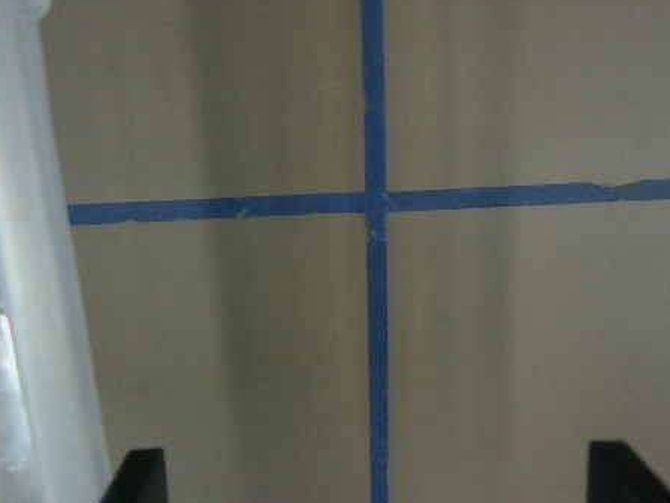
further back: the spot at (432, 51) or the spot at (238, 379): The spot at (238, 379)
closer to viewer the spot at (277, 123) vs the spot at (120, 473): The spot at (120, 473)
Distance (the spot at (120, 473), the spot at (627, 141)): 275 millimetres
the spot at (627, 141) camera depth: 324 millimetres
